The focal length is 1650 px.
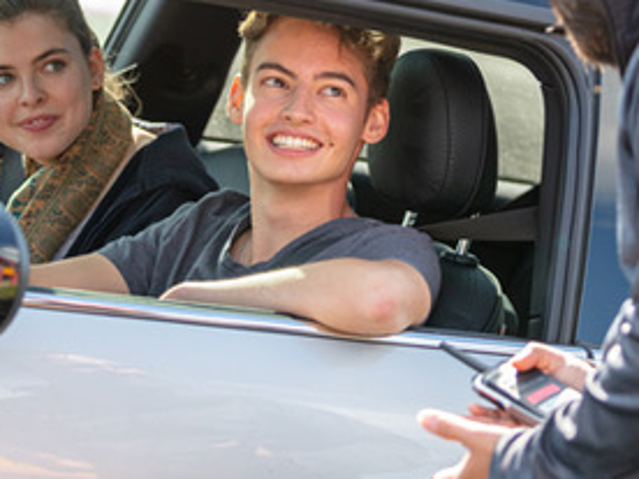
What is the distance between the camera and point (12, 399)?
2.07m

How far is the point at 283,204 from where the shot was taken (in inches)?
108

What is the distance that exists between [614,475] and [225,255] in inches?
47.5

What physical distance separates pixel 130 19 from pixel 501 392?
88.3 inches

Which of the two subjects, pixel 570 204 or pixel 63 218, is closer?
pixel 570 204

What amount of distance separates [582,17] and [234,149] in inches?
76.3

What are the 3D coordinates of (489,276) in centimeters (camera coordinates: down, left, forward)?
(6, -28, 268)

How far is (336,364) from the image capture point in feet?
7.31

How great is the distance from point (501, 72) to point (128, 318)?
1.15 m

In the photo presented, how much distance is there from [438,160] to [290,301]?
523 millimetres

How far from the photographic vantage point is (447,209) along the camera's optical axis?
2753 mm

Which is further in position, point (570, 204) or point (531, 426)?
point (570, 204)

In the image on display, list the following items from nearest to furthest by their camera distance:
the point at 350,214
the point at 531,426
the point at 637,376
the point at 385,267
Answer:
the point at 637,376 < the point at 531,426 < the point at 385,267 < the point at 350,214

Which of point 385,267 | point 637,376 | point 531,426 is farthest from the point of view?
point 385,267

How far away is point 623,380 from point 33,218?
1701 millimetres

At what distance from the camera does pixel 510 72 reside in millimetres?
3012

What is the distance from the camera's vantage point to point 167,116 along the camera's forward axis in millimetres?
4047

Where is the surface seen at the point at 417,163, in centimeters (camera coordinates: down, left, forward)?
(-13, -16, 276)

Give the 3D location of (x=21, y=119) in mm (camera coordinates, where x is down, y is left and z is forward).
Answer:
(-231, 568, 3171)

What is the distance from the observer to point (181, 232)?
286 centimetres

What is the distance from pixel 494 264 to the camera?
113 inches

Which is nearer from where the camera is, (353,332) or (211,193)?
(353,332)

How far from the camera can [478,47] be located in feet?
8.11
